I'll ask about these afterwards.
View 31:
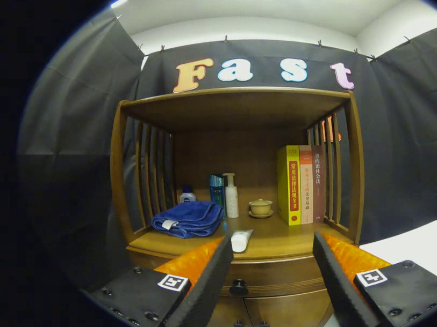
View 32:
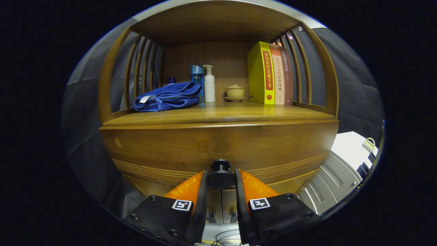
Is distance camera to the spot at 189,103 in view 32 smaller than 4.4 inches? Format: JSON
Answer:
{"estimate": false}
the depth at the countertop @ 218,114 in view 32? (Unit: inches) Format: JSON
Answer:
{"estimate_in": 6.7}
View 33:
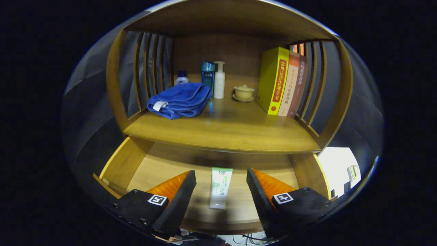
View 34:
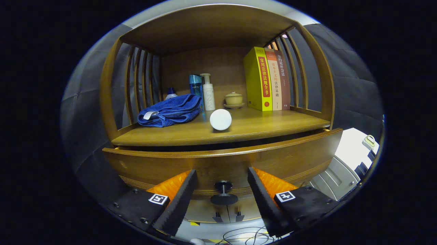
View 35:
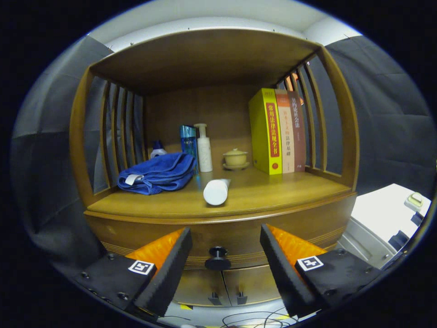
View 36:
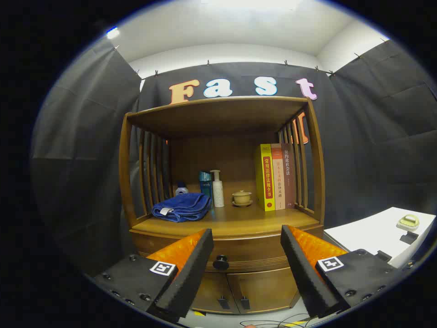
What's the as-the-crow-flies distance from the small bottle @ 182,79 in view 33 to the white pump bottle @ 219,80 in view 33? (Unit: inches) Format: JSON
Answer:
{"estimate_in": 7.0}
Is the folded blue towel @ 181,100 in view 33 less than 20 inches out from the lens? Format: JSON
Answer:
{"estimate": true}
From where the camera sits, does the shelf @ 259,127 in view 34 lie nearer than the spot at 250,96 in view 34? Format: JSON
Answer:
{"estimate": true}
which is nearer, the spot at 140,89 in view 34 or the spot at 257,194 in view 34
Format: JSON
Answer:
{"estimate": "spot at 257,194 in view 34"}
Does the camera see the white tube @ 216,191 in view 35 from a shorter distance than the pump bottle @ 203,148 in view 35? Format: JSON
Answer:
{"estimate": true}
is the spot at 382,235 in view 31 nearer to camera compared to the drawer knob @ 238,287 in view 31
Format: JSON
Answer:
{"estimate": false}
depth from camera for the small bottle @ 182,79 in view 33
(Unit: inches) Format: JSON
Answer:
{"estimate_in": 17.9}
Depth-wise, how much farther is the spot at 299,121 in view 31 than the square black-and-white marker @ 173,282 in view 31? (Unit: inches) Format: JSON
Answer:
{"estimate_in": 19.5}
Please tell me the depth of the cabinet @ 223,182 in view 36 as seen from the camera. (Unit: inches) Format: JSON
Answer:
{"estimate_in": 28.8}
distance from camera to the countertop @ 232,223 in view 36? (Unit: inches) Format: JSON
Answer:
{"estimate_in": 16.8}
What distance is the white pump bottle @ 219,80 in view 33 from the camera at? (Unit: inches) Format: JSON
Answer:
{"estimate_in": 17.7}
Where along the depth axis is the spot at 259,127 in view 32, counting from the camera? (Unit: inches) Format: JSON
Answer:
{"estimate_in": 6.1}
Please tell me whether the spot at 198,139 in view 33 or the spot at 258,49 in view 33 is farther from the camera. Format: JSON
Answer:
{"estimate": "spot at 258,49 in view 33"}
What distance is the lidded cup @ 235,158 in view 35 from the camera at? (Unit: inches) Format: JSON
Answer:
{"estimate_in": 19.4}
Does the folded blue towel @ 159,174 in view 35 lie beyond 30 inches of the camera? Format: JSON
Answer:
{"estimate": false}
